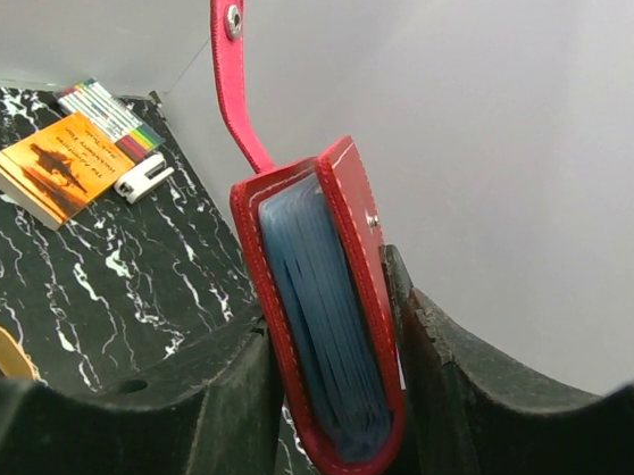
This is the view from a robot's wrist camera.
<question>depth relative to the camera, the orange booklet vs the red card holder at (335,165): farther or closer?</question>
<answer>farther</answer>
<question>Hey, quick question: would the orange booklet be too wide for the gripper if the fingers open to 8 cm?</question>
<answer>yes</answer>
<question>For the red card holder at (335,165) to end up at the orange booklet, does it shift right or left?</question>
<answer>left</answer>
